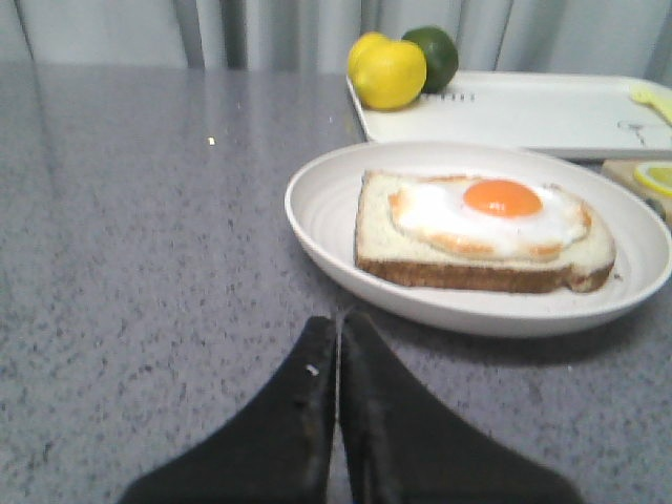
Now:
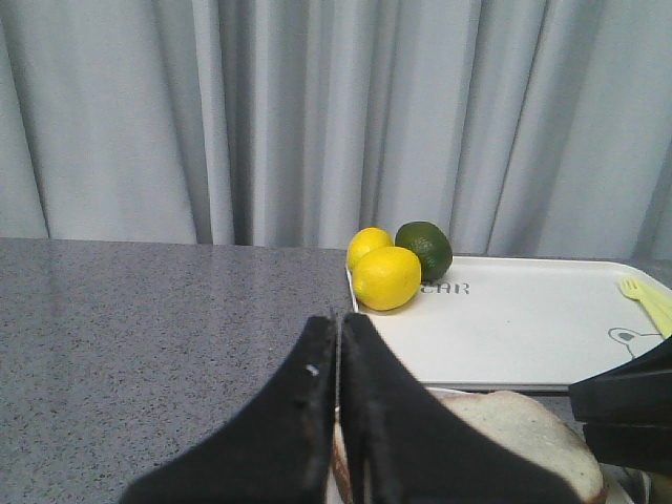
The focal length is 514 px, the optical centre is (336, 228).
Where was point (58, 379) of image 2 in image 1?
[52, 150]
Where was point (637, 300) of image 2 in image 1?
[648, 104]
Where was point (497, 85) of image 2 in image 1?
out of view
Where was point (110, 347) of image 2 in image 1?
[104, 131]
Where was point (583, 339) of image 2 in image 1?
[591, 128]
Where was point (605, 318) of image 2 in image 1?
[614, 116]
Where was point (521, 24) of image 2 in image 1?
out of view
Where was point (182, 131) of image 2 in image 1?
out of view
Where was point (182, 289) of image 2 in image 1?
[175, 96]
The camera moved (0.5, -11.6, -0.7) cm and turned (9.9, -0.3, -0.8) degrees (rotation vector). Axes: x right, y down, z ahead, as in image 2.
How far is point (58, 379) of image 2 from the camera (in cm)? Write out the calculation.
In image 1: (52, 150)
Lens distortion: small
Without the rotation = (52, 150) rotated by (-9.9, 0.3, 0.8) degrees = (59, 236)
Parallax in y = 236 - 379 = -143 px
Pixels from centre = 236 - 228 = 8 px
Depth = (focal length * move down - pixels from centre * move ahead) / parallax = (514 * (-11.6) - 8 * (-0.7)) / (-143) = (-5962.4 - (-5.6)) / (-143) = -5956.8 / (-143) = 41.7 cm
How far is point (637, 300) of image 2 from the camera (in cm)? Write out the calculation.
In image 1: (648, 104)
Lens distortion: small
Without the rotation = (648, 104) rotated by (-9.9, 0.3, 0.8) degrees = (645, 199)
Parallax in y = 199 - 300 = -101 px
Pixels from centre = 199 - 228 = -29 px
Depth = (focal length * move down - pixels from centre * move ahead) / parallax = (514 * (-11.6) - (-29) * (-0.7)) / (-101) = (-5962.4 - 20.3) / (-101) = -5982.7 / (-101) = 59.2 cm
